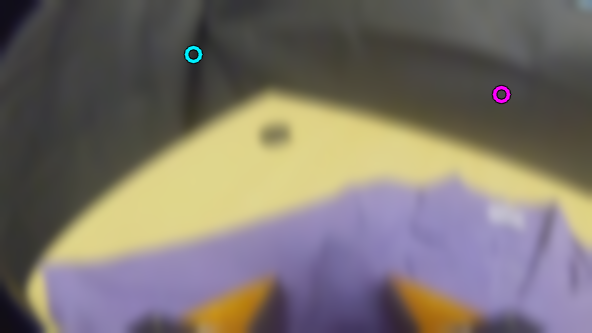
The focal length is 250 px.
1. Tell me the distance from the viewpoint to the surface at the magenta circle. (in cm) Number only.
24.4
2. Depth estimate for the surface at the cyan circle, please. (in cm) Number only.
67.0
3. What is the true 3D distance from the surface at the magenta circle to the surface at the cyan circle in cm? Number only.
82.7
